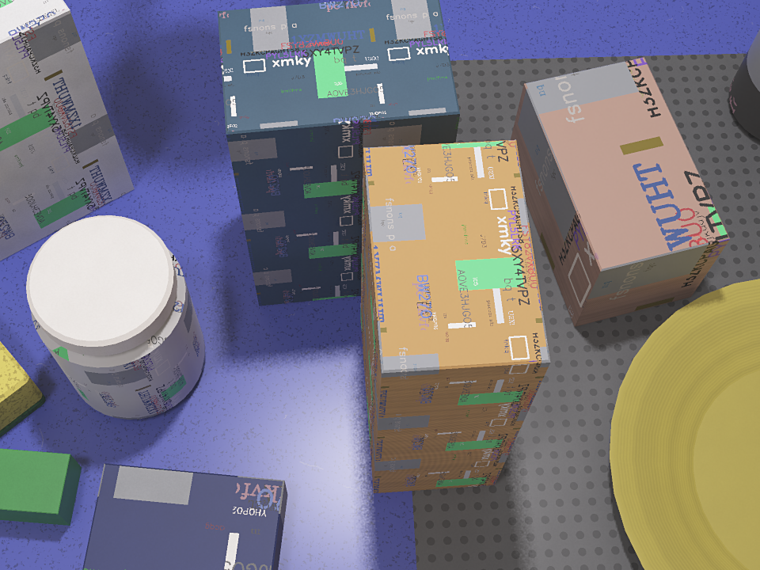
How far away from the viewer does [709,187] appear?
0.63m

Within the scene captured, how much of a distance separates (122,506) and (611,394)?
26.0 cm

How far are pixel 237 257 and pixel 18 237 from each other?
120 mm

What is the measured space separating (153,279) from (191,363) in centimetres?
7.2

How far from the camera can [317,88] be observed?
0.45 meters

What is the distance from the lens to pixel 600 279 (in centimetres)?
53.8

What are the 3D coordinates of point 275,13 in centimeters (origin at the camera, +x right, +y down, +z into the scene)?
(-4.5, -11.8, 46.5)

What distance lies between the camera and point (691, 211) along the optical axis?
21.42 inches

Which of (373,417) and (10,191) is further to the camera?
(10,191)

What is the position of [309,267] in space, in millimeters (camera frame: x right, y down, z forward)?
(-37, -9, 557)

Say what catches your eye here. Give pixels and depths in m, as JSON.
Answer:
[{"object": "box", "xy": [613, 191], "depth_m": 0.548}]

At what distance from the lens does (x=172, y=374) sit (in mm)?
531

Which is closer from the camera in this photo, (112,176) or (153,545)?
(153,545)

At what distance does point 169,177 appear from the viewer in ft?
2.06

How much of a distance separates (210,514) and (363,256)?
0.475ft

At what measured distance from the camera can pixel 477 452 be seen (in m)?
0.50

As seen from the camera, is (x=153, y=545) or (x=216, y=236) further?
(x=216, y=236)

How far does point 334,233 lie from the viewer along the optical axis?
0.53m
